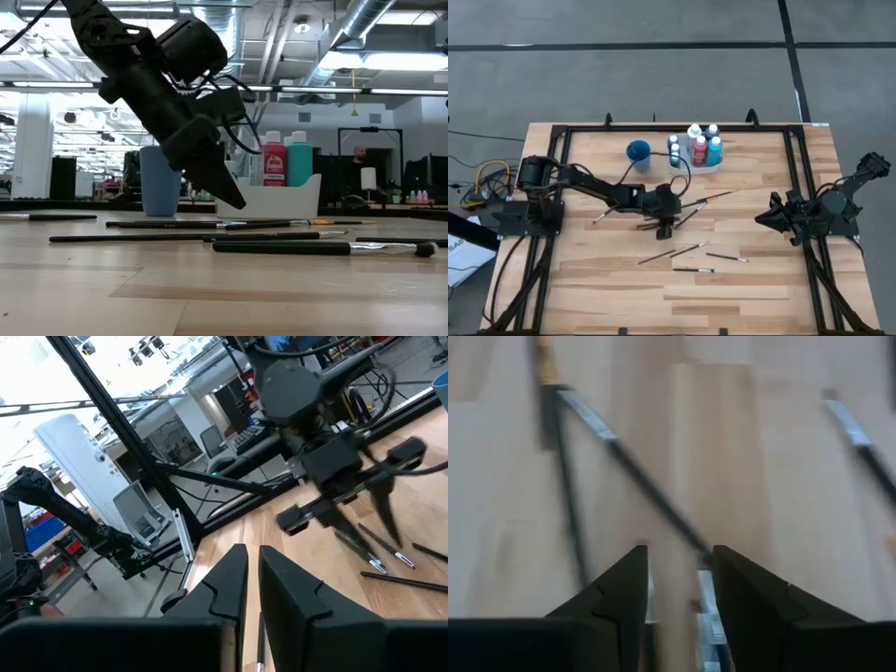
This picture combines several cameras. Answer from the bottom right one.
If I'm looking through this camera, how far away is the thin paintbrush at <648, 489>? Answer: Around 0.15 meters.
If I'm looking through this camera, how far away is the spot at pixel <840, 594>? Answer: Around 0.13 meters.
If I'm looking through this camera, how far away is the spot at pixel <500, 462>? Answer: Around 0.15 meters.
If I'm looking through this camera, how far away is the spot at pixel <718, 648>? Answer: Around 0.12 meters.
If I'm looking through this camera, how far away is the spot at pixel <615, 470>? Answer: Around 0.15 meters.
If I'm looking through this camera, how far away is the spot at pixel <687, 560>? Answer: Around 0.13 meters.
